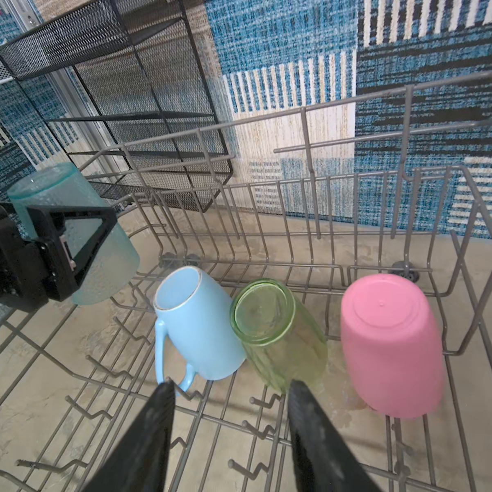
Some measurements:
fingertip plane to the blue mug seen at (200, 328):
15 cm.
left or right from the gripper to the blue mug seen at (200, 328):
Left.
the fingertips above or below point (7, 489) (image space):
Above.
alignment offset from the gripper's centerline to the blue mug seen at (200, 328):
3 cm left, 11 cm down.
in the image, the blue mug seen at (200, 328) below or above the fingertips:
Above.
